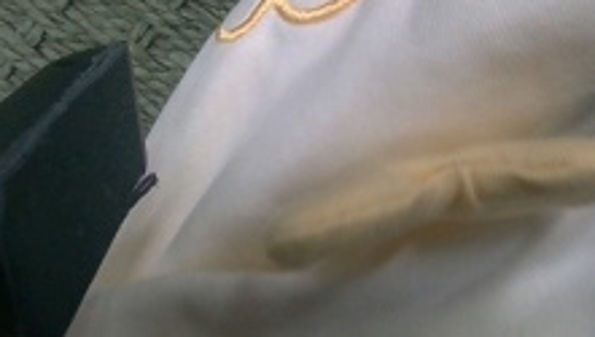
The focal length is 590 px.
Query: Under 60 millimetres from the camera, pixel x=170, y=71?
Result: nope
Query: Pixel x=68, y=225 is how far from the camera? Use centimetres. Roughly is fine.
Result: about 8 centimetres
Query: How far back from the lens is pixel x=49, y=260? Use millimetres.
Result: about 76 millimetres
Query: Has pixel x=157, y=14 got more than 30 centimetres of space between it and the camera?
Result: nope
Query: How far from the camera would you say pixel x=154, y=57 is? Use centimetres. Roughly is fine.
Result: about 16 centimetres
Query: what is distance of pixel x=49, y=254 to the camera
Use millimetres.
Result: about 76 millimetres
